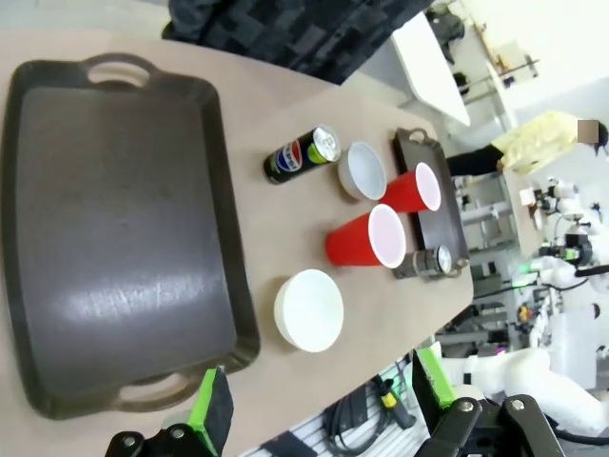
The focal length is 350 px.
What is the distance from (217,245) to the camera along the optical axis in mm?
459

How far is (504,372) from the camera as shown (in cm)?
81.0

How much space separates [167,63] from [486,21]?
4536mm

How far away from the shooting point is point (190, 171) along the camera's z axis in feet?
1.470

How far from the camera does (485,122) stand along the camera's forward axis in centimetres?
317.4

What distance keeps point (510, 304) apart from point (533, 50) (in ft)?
10.169

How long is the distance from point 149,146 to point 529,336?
2.688 m

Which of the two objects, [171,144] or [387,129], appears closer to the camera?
[171,144]

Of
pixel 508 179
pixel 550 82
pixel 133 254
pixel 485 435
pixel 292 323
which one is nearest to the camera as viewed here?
pixel 485 435

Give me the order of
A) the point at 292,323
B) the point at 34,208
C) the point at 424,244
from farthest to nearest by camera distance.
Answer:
the point at 424,244
the point at 292,323
the point at 34,208

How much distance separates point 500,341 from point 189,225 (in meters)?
2.787

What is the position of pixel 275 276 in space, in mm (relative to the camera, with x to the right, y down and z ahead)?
(-34, 64, 541)

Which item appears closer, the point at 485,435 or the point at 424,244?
the point at 485,435

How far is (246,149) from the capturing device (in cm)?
53.9

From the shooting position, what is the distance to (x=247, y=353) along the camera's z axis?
1.451ft

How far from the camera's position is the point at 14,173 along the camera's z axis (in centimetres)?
27.0

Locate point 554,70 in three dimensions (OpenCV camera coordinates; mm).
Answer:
(3055, -1957, 2933)

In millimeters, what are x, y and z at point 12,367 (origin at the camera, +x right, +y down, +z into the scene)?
(-278, 129, 236)

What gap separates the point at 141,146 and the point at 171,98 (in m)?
0.092

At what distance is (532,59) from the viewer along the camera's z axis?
120.67 inches

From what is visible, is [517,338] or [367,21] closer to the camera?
[367,21]

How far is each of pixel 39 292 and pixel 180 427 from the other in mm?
286

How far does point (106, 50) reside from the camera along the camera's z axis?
0.360 m
